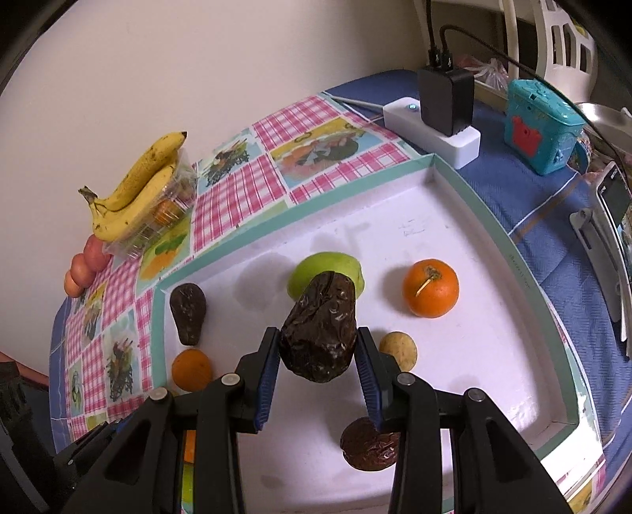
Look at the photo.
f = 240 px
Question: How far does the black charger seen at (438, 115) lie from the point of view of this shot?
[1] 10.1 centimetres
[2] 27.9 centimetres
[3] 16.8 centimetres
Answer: [3]

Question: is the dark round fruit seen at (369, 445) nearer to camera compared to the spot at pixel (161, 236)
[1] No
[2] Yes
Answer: [2]

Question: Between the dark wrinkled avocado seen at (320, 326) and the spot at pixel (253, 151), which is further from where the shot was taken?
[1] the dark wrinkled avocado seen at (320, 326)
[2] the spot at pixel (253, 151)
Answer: [2]

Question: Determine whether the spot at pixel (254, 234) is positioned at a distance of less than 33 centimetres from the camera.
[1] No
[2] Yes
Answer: [2]

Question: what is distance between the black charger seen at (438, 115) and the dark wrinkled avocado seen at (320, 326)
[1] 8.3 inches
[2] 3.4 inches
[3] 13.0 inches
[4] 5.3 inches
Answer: [1]

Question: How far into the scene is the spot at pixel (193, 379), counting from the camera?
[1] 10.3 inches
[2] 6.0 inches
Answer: [2]

